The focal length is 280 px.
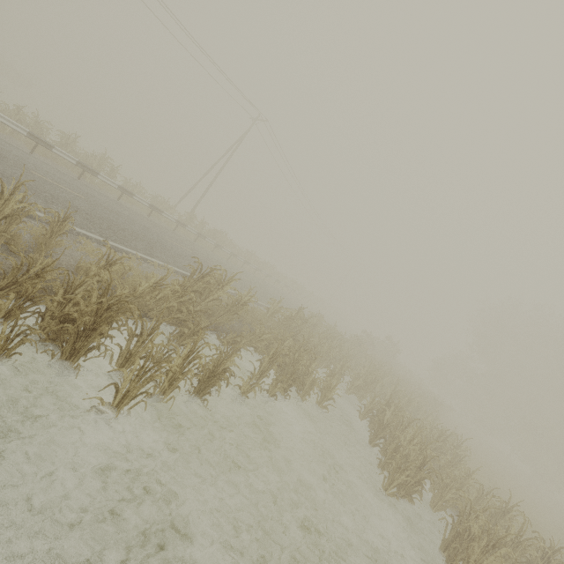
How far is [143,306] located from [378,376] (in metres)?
11.5

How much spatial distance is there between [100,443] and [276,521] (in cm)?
343

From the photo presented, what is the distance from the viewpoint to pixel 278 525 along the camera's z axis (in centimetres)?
517

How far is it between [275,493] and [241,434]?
1.42 m

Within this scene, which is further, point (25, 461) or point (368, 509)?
point (368, 509)

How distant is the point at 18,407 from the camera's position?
13.1ft

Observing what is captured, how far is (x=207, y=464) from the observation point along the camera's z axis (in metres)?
5.31

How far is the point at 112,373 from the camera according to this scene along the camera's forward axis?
509 cm

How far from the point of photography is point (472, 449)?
2105cm

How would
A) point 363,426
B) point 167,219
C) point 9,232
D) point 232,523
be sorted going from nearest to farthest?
1. point 232,523
2. point 9,232
3. point 363,426
4. point 167,219

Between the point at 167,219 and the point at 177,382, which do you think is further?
the point at 167,219

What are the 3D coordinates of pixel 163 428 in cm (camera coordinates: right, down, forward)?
(-225, 279, 536)

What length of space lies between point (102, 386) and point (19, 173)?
8202mm

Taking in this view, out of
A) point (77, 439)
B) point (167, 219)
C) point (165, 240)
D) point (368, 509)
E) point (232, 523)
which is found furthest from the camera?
point (167, 219)

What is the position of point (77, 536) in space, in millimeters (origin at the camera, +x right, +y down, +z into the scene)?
(-2340, 2916, 3234)

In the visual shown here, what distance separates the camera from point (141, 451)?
466cm

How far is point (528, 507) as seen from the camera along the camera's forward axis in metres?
16.6

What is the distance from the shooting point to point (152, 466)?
455 centimetres

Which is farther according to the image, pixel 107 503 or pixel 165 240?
pixel 165 240

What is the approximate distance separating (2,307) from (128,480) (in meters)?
3.13

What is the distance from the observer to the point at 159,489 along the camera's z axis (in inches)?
170
